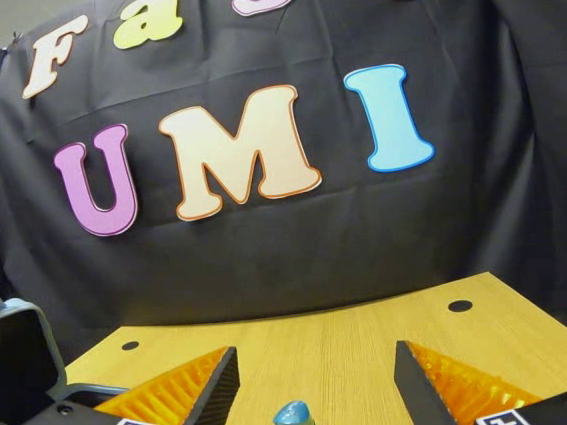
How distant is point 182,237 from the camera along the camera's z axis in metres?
0.810

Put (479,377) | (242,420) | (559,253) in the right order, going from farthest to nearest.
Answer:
(559,253)
(242,420)
(479,377)

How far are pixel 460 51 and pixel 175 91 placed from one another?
808 millimetres

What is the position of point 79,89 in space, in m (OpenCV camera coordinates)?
(-0.674, -0.448, 0.820)

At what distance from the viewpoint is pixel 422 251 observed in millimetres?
763

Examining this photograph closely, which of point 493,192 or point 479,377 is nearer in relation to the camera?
point 479,377

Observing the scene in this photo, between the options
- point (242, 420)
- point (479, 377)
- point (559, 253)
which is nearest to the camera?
point (479, 377)

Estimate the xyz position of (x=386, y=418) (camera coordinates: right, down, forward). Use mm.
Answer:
(143, 346, 366)

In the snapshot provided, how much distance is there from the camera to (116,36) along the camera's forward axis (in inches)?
31.68

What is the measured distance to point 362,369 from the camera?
0.515m

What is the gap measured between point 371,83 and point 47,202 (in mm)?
1066

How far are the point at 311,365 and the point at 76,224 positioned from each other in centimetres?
80.7

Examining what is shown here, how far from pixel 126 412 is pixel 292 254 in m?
0.716

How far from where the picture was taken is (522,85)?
690 mm

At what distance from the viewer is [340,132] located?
2.492 feet

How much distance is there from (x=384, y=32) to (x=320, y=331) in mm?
907

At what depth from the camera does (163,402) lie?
0.094 m

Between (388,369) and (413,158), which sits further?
(413,158)

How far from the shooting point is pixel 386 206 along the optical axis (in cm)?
75.4

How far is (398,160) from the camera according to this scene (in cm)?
74.3

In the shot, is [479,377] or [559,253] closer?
[479,377]

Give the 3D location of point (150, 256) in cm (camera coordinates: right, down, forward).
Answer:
(-36.6, 13.4, 82.6)

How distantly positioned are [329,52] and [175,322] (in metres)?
0.969
